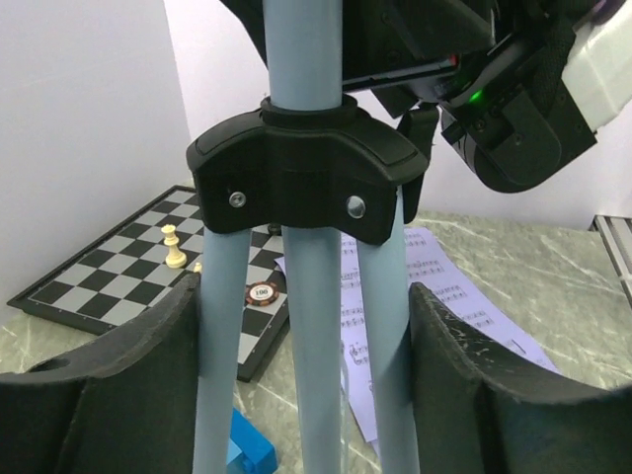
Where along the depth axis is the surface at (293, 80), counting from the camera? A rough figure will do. 11 centimeters
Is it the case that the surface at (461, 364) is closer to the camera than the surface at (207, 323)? yes
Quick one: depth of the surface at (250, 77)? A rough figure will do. 70 centimeters
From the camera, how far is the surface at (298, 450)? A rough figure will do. 36 centimeters
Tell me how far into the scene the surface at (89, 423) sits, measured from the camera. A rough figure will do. 5 centimeters
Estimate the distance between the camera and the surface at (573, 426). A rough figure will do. 4 centimeters
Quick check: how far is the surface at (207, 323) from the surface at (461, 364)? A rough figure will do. 6 centimeters
